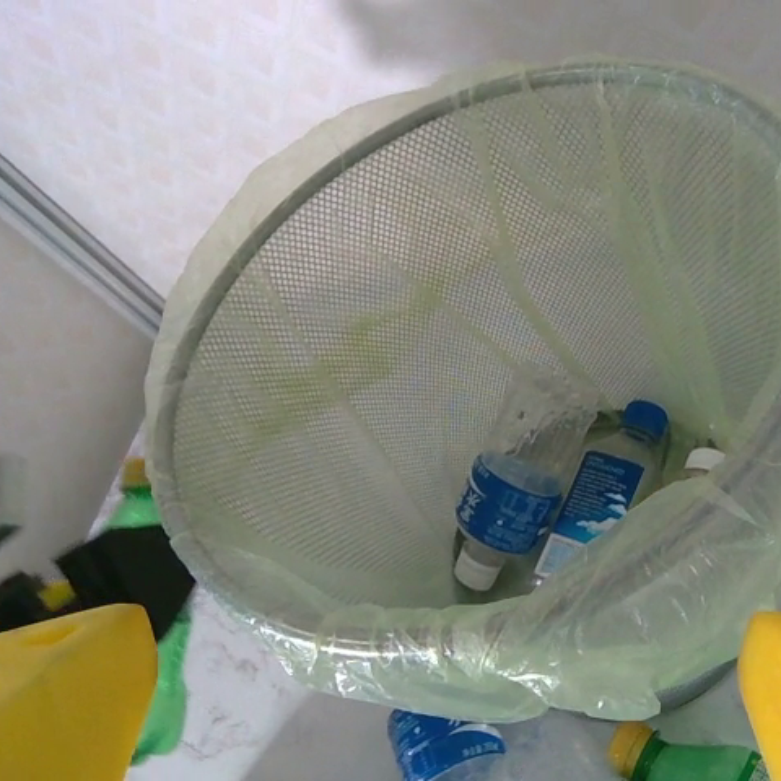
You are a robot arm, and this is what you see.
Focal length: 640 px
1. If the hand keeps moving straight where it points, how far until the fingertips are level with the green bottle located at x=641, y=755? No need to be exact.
Approximately 6 in.
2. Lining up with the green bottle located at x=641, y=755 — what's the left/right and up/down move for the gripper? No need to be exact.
Right: 4 in / down: 10 in.
